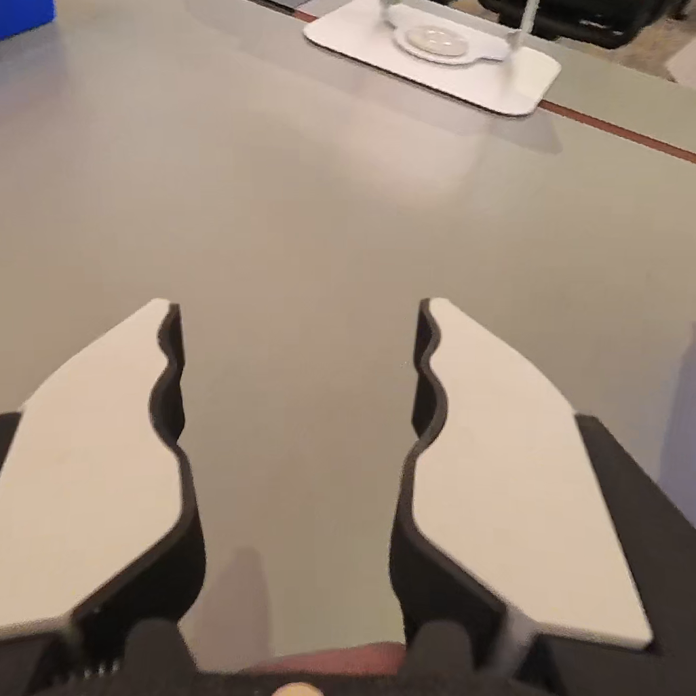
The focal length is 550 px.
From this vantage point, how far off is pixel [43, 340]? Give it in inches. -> 9.5 inches
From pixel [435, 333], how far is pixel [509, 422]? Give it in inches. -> 1.1 inches
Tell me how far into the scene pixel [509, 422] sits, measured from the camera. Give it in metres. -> 0.091 metres
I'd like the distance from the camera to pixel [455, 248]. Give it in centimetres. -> 34.5 centimetres
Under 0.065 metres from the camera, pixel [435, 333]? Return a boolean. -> False
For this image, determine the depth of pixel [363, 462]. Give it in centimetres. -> 23.5 centimetres
